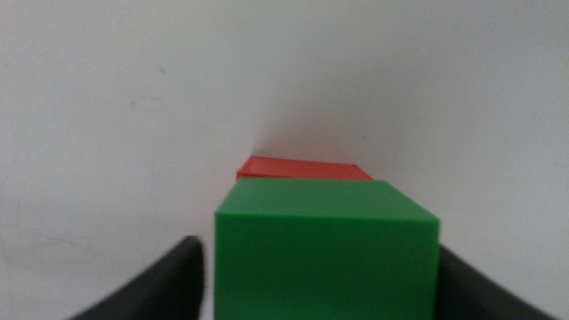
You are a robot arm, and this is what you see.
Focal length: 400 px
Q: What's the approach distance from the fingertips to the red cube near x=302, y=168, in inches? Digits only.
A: 2.3
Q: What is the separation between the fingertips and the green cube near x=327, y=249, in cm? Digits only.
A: 3.3
